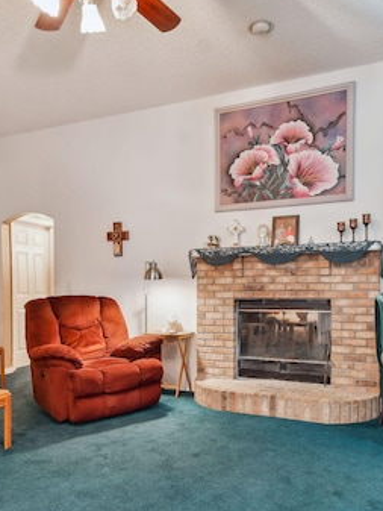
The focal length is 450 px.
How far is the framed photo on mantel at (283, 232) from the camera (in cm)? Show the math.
Edge pixels: (285, 215), (285, 244)
True size ≈ 27.0 cm
Size in pixels = 244 − 215 = 29 px
Depth = focal length × true size / size in pixels = 450 × 27.0 / 29 = 419.0 cm
